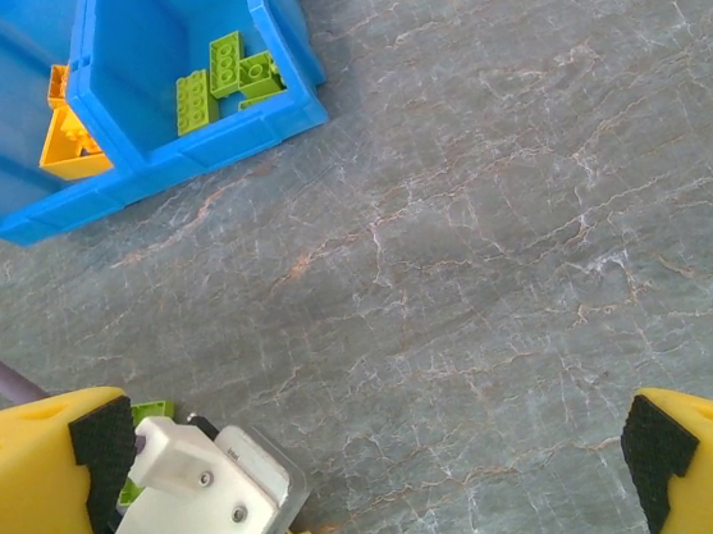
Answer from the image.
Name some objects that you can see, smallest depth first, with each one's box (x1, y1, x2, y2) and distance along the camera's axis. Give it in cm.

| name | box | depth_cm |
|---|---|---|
| white plastic device | [118, 417, 308, 534] | 19.5 |
| green toy brick | [239, 51, 285, 100] | 42.3 |
| green toy brick | [177, 69, 220, 136] | 43.6 |
| green toy brick | [210, 32, 243, 99] | 46.4 |
| orange toy brick | [40, 105, 113, 181] | 48.8 |
| orange toy brick | [47, 64, 69, 109] | 50.7 |

